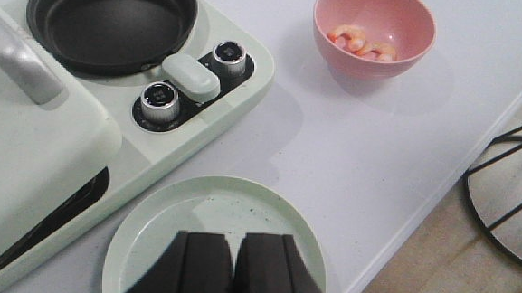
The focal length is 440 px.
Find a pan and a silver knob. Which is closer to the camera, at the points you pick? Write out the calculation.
Pan: at (107, 21), depth ≈ 47.6 cm
Silver knob: at (159, 96), depth ≈ 38.8 cm
Comparison: 38.8 < 47.6
Answer: silver knob
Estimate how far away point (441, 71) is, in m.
0.535
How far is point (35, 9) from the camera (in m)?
0.446
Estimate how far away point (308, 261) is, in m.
0.387
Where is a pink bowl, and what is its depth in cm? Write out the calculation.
Pixel: (393, 17)
Edges: (314, 29), (435, 29)
Size in the image = 435 − 314 = 121 px
Actual size ≈ 13.4 cm
Depth = focal length × actual size ÷ size in the image = 440 × 13.4 ÷ 121 = 48.7 cm
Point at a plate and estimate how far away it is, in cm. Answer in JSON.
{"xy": [233, 207], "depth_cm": 41.7}
